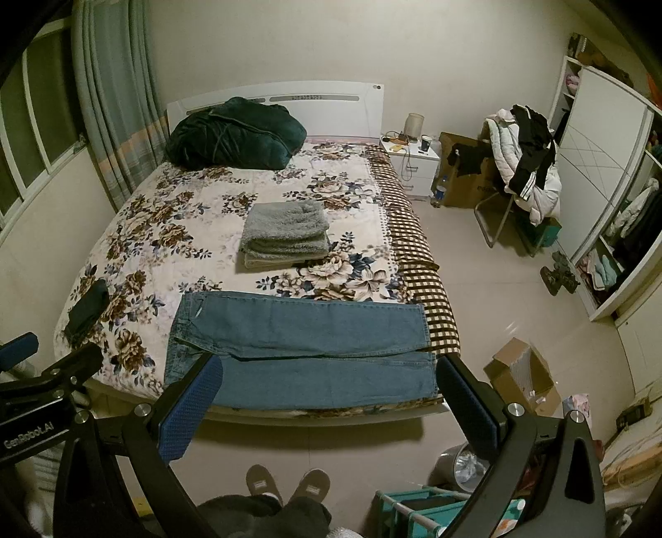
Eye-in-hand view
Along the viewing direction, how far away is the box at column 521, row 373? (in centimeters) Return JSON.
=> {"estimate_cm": 114.6}
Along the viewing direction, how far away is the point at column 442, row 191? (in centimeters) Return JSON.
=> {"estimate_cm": 205.9}
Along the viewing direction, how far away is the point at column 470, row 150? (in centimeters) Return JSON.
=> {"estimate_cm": 171.2}
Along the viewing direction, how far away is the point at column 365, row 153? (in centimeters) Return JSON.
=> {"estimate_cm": 170.5}
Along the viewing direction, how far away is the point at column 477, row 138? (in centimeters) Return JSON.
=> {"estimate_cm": 202.2}
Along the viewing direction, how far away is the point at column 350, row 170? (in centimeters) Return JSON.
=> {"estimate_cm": 150.1}
